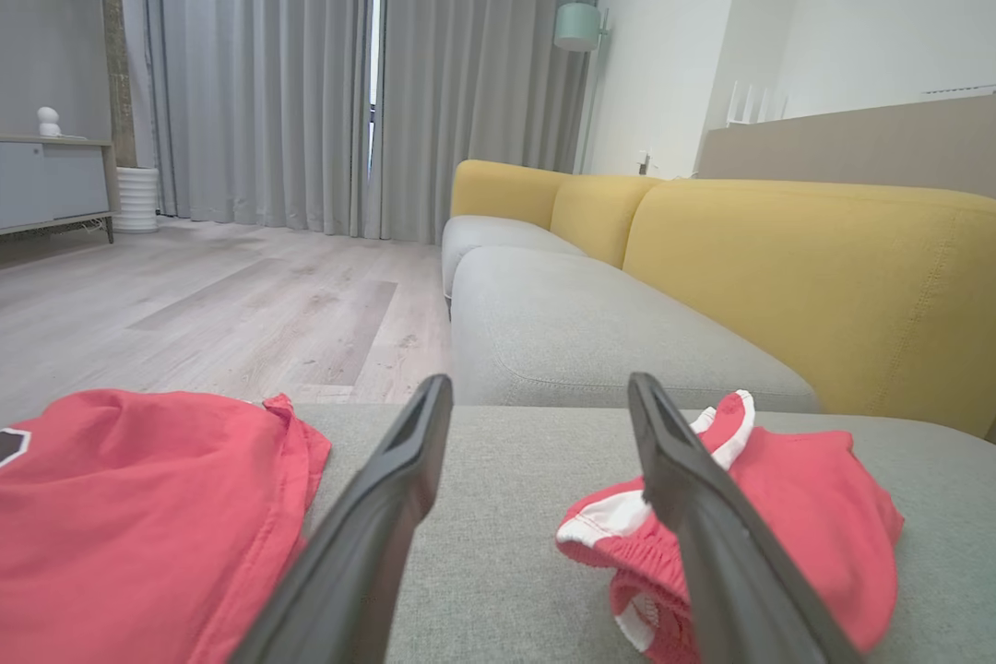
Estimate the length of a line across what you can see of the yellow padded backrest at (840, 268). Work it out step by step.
Real size ≈ 40.1 cm
Edges: (820, 399), (854, 186)
Size in pixels = √((854 - 820)² + (399 - 186)²) = 216 px
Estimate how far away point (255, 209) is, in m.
3.164
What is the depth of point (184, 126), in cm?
289.2
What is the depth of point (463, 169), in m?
2.656
